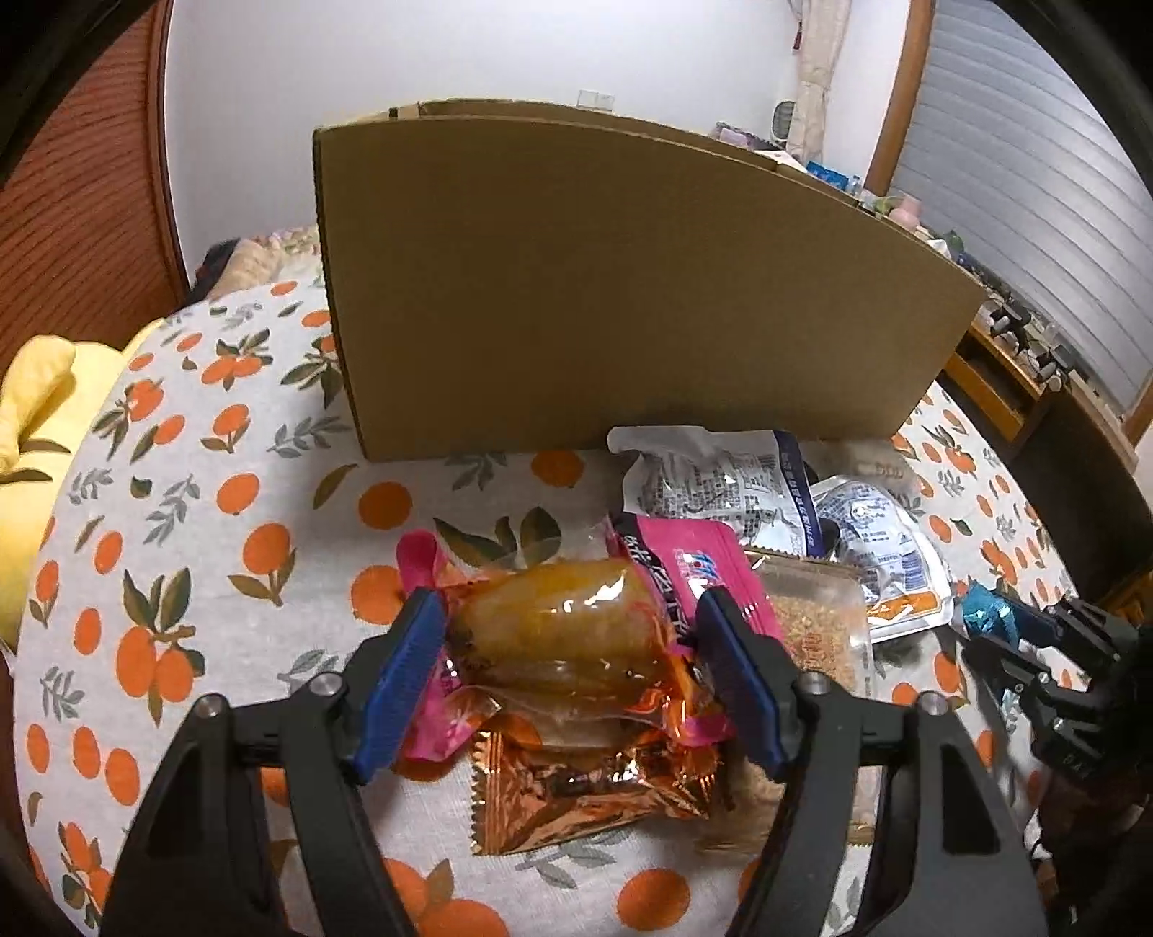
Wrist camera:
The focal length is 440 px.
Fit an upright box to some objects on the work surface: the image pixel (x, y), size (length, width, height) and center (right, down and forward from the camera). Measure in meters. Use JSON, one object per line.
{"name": "shiny brown wrapped snack", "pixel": [523, 799], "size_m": [0.057, 0.034, 0.022], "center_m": [0.004, 0.080, 0.086]}

